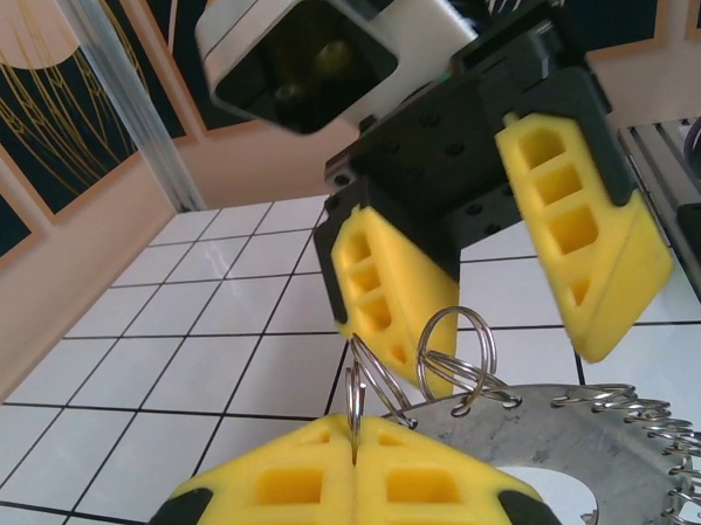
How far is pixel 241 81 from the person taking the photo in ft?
0.40

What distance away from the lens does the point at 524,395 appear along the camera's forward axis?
10.4 centimetres

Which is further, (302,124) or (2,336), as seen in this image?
(2,336)

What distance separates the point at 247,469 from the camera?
7.0 cm

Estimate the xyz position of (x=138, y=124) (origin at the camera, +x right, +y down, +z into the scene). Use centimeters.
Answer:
(-35.9, -23.4, 78.3)

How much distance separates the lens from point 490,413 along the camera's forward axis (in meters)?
0.10

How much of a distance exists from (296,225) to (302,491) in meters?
0.60

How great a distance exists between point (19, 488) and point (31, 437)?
61 millimetres

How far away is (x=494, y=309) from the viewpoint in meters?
0.43

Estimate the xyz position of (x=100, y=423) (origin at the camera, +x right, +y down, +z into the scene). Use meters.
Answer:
(-0.246, 0.159, 0.448)

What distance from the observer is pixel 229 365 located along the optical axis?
466 mm

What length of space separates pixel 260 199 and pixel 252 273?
286 millimetres

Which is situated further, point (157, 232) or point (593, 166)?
point (157, 232)

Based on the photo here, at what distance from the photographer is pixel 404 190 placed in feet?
0.57

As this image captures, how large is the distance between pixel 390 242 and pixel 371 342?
3.3 cm

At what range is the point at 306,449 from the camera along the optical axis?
7.6 cm

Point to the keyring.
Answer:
(610,395)

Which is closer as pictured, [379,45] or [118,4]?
[379,45]
